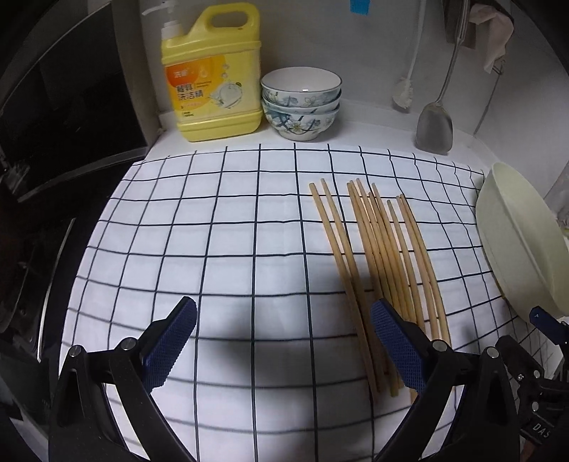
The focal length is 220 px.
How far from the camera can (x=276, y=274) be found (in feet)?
0.629

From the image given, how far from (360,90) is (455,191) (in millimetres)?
249

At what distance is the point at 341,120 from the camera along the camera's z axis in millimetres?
367

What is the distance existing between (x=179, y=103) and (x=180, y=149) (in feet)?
0.264

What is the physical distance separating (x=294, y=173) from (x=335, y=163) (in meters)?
0.058

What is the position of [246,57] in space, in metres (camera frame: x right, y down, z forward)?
(-0.050, -0.237, 0.210)

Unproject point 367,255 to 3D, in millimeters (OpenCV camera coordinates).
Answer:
(82, 18, 203)

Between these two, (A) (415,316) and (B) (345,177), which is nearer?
(A) (415,316)

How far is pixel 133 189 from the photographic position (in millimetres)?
242

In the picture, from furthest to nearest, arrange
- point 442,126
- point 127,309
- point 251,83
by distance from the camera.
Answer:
point 442,126 → point 251,83 → point 127,309

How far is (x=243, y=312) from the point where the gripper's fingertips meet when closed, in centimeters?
6.1

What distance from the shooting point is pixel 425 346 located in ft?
0.210

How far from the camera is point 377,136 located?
1.136 ft

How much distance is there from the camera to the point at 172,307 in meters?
0.169

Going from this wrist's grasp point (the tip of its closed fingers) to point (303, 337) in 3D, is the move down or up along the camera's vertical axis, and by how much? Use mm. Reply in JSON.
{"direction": "down", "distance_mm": 44}

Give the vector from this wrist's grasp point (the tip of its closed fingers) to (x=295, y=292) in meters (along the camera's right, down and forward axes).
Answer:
(0.009, 0.012, 0.052)

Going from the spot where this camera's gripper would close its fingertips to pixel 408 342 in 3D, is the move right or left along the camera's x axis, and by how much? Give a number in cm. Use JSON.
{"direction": "right", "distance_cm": 4.9}

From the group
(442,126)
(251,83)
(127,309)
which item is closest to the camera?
(127,309)

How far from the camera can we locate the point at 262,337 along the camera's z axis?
0.526 ft

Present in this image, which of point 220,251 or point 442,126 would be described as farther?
point 442,126

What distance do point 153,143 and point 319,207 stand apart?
0.324m

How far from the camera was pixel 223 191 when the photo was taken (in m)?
0.245

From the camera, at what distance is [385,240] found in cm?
21.3

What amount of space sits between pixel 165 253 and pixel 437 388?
0.233 metres

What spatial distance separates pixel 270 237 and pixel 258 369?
0.401ft

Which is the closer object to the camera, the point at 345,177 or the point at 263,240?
the point at 263,240

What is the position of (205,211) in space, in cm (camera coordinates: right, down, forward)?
(-8.7, -2.9, 22.9)
